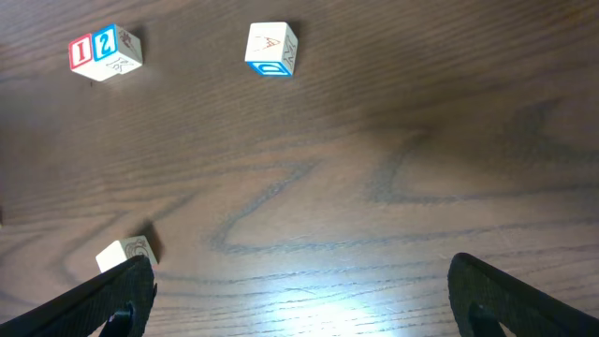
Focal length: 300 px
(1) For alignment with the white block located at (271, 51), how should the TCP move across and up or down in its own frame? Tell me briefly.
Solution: You'd move 0.019m to the left and 0.056m up.
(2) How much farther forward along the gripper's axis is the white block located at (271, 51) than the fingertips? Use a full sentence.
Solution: Along the gripper's pointing direction, the white block located at (271, 51) lies ahead of the fingertips by 0.167m.
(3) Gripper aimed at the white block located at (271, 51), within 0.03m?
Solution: No.
